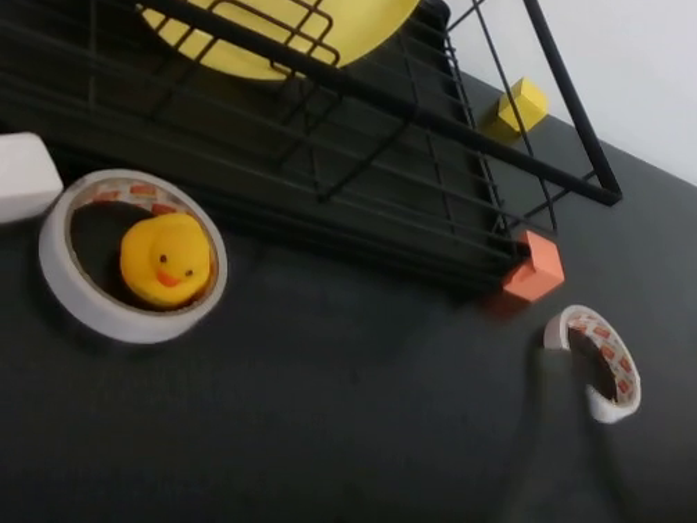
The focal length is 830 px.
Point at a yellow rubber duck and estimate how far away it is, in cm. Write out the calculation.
Position in the image: (164, 249)
Endpoints: (166, 214), (166, 308)
Size in pixels = 308 - 214 = 94 px
Actual size: about 5.3 cm
Distance = focal length * actual size / size in pixels = 830 * 5.3 / 94 = 46.8 cm
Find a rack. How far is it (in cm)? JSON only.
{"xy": [146, 110], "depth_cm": 51.9}
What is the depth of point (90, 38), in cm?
50.5
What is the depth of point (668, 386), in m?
0.78
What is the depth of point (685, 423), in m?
0.76
